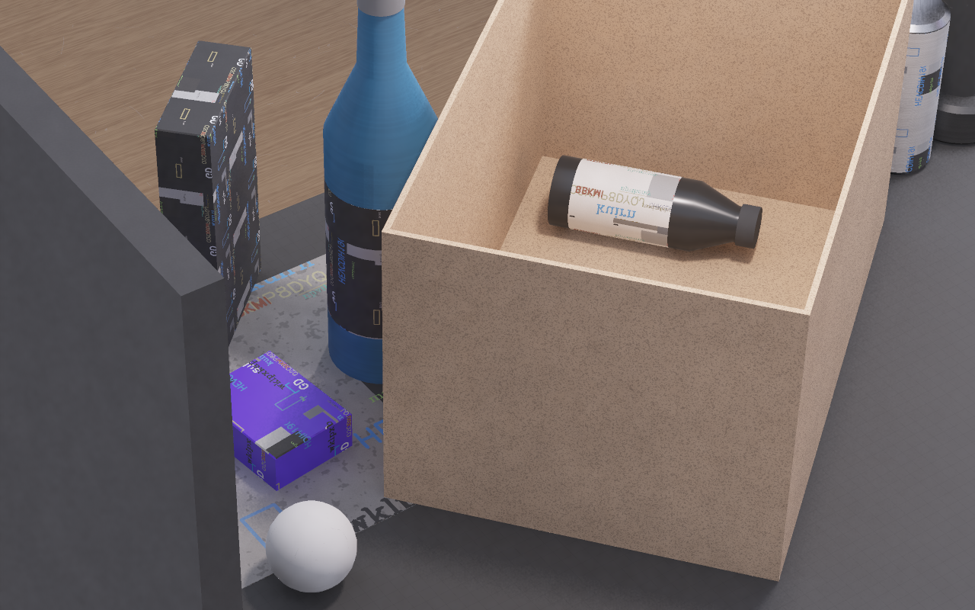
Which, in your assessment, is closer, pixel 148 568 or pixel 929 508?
pixel 148 568

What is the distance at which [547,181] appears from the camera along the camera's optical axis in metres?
2.114

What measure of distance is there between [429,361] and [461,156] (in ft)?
0.537

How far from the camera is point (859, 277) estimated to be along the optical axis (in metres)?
1.972

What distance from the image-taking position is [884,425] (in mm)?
1924

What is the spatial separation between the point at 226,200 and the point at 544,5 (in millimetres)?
288

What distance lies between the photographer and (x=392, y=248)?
1727 mm

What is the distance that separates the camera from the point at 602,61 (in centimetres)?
206.8

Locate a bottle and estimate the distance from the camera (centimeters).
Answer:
[647,207], 202.6 centimeters

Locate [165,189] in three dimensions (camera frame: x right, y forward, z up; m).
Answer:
(-0.209, 1.872, 0.075)

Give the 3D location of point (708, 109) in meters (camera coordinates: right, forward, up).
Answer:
(0.159, 2.068, 0.140)

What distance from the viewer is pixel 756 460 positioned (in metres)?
1.752

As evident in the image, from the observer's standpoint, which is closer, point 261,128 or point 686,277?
point 686,277

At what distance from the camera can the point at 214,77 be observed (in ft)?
6.186

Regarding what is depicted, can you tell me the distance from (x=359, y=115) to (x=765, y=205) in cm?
39.8

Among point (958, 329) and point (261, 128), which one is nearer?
point (958, 329)

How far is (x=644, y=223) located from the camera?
2029mm

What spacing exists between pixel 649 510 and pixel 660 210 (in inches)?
11.59
